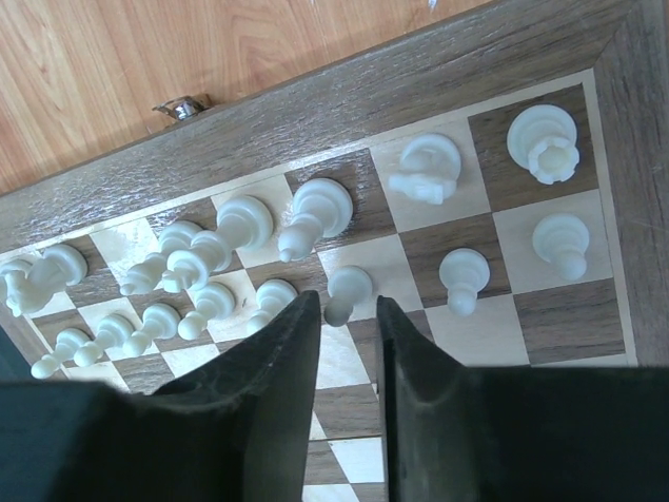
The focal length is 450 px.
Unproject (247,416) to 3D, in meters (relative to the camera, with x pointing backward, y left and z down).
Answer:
(-0.061, 0.012, 0.022)

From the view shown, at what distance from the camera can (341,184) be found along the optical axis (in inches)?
5.77

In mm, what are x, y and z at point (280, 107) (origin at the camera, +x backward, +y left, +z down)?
(-141, 16, -45)

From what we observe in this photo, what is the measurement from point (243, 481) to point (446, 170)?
0.090m

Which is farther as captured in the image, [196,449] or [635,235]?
[635,235]

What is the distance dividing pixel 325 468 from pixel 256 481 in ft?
0.524

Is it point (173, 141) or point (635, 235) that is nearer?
point (635, 235)

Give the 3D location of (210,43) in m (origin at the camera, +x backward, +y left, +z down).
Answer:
(-0.164, 0.044, -0.074)

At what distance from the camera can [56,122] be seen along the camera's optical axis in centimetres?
19.9

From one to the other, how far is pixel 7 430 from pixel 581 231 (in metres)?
0.134

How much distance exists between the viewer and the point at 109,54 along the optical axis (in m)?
0.177

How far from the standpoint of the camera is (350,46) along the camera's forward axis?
0.494ft

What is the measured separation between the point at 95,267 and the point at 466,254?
0.497ft

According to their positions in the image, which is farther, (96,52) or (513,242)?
(96,52)

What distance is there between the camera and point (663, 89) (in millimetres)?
110

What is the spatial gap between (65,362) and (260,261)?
5.10 inches

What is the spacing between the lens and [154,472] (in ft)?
0.141

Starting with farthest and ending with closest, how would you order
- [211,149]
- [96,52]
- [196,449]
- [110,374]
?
[110,374] > [96,52] > [211,149] > [196,449]

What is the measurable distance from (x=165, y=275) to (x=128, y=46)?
10.1 centimetres

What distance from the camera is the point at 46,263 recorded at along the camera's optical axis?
0.608 feet

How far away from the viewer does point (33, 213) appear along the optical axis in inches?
7.53

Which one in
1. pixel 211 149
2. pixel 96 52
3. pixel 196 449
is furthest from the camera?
pixel 96 52

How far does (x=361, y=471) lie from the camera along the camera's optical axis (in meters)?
0.207
